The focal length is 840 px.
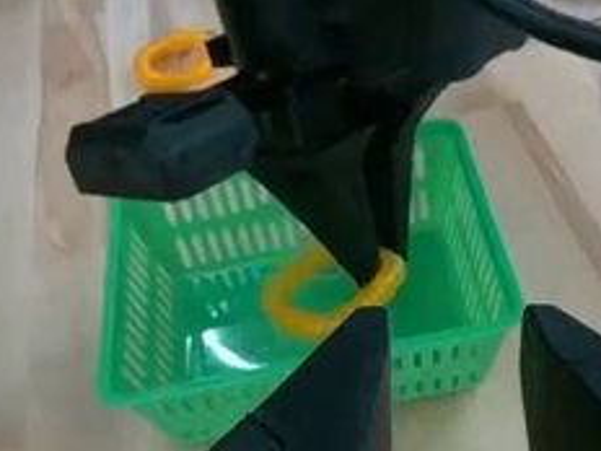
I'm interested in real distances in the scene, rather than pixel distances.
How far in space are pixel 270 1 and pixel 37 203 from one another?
0.789 ft

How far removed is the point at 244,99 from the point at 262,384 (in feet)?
0.329

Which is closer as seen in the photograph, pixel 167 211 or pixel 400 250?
pixel 400 250

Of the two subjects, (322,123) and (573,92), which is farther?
(573,92)

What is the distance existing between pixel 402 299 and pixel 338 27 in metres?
0.149

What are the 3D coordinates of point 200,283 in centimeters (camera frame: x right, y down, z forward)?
(-4.5, 2.7, 39.8)

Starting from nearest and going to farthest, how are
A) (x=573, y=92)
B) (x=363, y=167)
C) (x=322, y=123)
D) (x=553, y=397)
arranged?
(x=553, y=397)
(x=322, y=123)
(x=363, y=167)
(x=573, y=92)

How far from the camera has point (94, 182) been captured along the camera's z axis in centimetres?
25.3

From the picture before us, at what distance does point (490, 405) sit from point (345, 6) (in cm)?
16.9

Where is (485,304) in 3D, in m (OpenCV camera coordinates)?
(0.074, 0.031, 0.329)

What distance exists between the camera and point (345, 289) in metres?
0.368

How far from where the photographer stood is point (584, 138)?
0.422 metres

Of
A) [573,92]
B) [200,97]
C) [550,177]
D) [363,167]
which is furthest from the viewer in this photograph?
[573,92]

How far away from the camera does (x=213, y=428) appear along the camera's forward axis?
0.328 meters

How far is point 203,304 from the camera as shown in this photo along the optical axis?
391 mm

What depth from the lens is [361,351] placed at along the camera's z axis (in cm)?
8.9

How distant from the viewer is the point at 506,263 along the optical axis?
0.997 feet

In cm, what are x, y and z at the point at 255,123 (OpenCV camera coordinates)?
(-1.4, -3.3, 27.2)

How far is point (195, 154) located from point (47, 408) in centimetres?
18.1

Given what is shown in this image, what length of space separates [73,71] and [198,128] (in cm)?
32.1

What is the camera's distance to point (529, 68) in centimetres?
46.5

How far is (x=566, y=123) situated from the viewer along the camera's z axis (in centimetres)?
43.1

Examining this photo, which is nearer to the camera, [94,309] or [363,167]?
[363,167]
